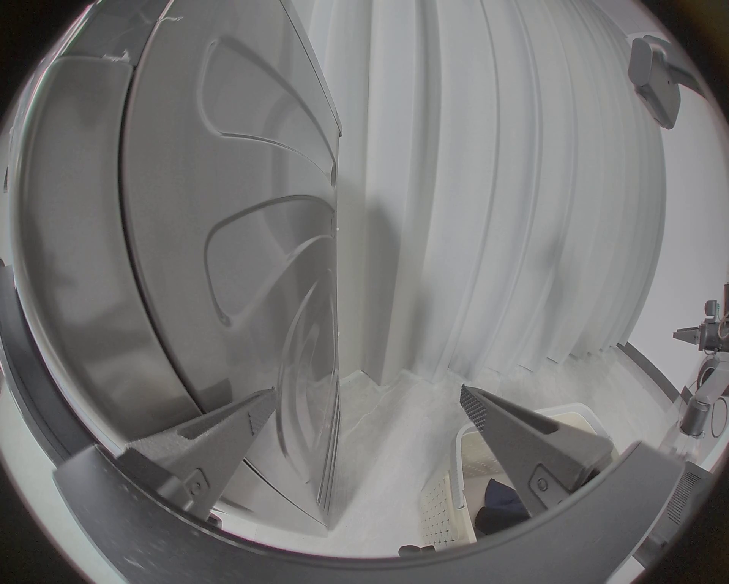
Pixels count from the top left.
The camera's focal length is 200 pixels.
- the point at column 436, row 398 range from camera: 71 centimeters.
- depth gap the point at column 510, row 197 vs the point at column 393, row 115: 9 centimeters.
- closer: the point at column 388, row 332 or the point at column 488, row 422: The point at column 488, row 422.
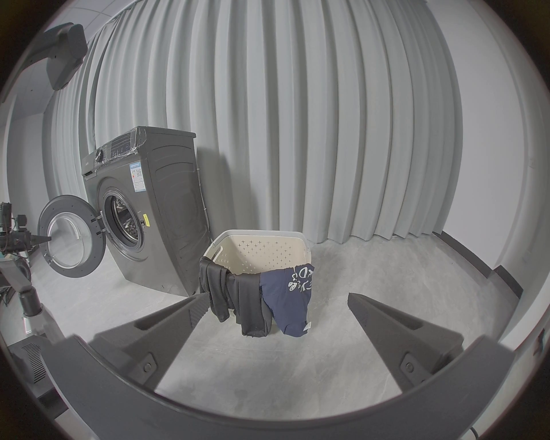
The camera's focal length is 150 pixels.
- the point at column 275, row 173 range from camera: 97 centimeters.
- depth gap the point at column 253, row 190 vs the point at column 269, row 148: 19 centimeters.
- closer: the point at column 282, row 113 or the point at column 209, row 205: The point at column 282, row 113.
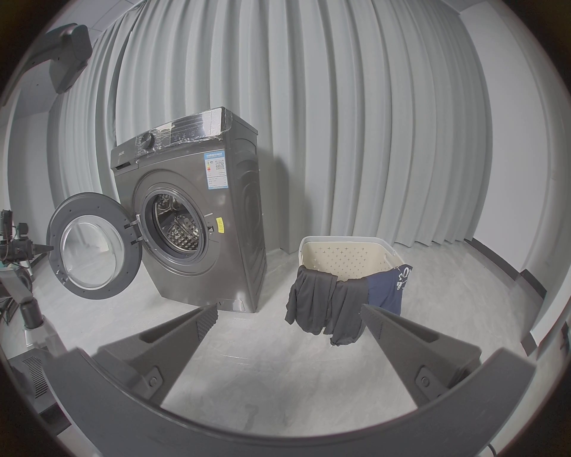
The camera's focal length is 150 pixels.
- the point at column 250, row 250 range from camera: 62 centimeters.
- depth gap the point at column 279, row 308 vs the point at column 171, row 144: 35 centimeters.
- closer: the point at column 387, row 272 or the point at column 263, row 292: The point at column 387, row 272.
